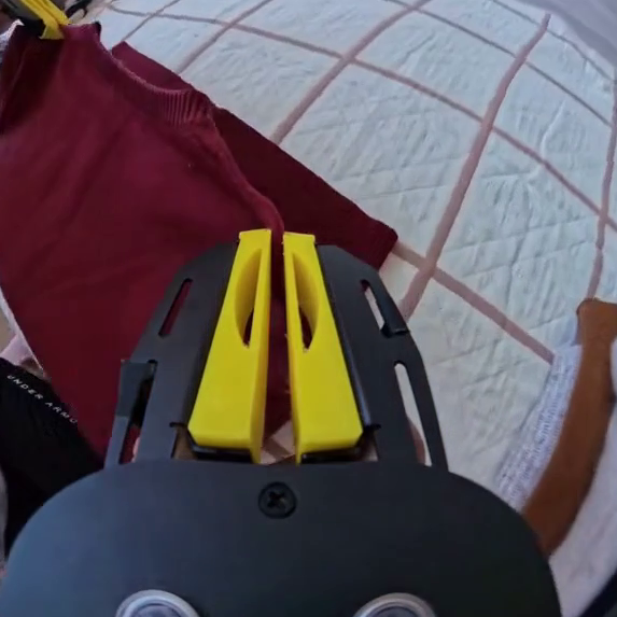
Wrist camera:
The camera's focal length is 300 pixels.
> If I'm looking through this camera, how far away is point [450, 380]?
26.2 centimeters.
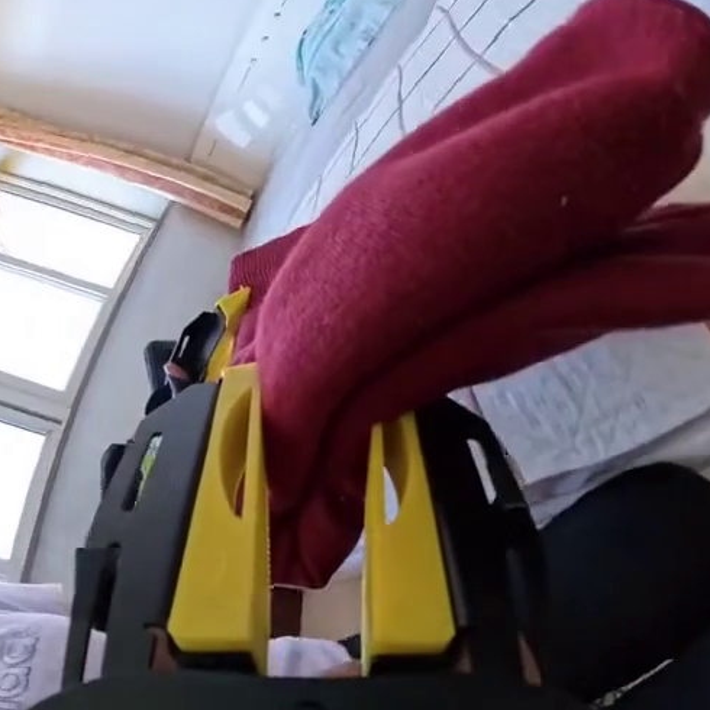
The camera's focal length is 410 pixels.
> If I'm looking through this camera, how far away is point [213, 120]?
240.2 centimeters.
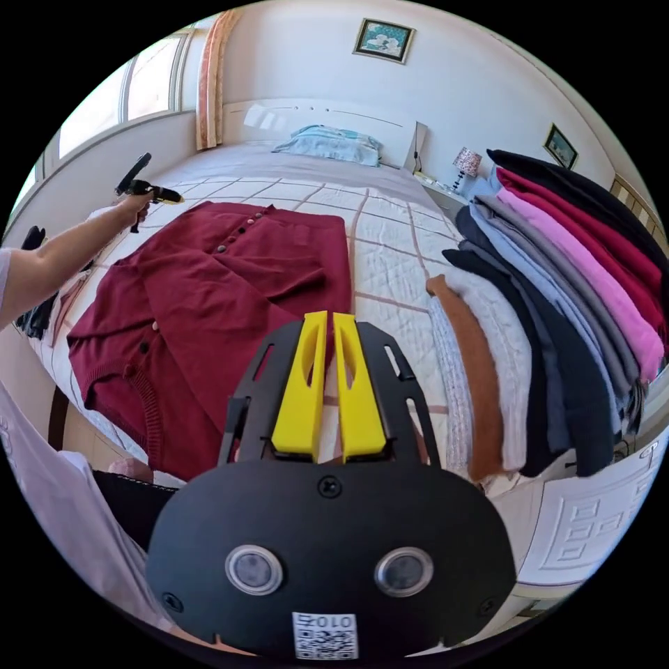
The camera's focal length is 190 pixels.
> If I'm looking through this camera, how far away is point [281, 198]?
59.3 centimeters.
